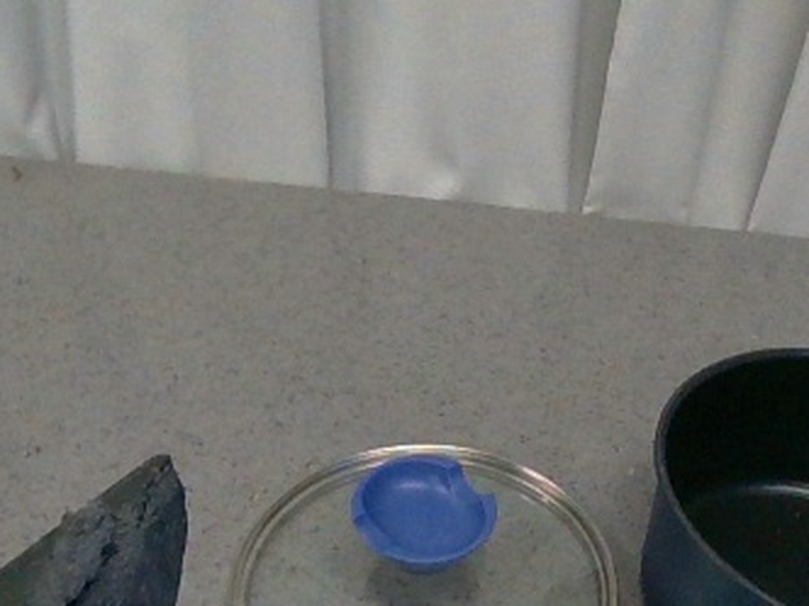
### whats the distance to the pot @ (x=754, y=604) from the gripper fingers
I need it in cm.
The separation between the fingertips and the pot @ (x=754, y=604) measures 25.5cm.

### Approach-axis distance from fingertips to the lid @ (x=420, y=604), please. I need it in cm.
Projected onto the approach axis, the distance from the fingertips to the lid @ (x=420, y=604) comes to 22.2cm.

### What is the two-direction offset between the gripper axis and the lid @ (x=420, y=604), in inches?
The alignment correction needed for the lid @ (x=420, y=604) in the tool frame is 1.6in to the left and 9.9in down.

